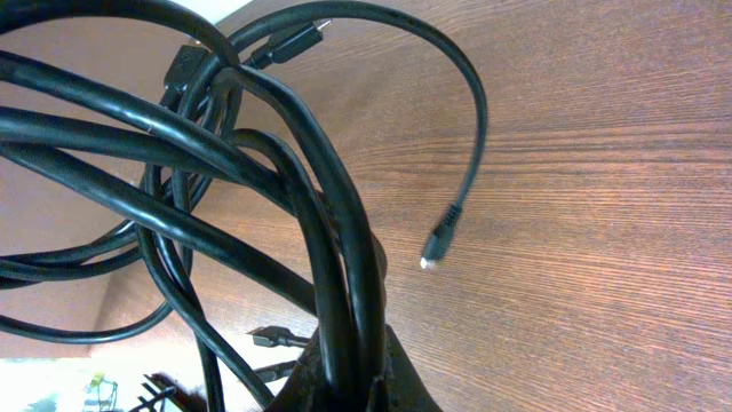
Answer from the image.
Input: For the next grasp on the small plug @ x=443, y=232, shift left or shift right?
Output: right
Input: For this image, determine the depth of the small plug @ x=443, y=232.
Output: 339 millimeters
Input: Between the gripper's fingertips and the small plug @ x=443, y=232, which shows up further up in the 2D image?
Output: the small plug @ x=443, y=232
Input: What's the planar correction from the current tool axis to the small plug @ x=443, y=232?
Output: right 72 millimeters, down 92 millimeters
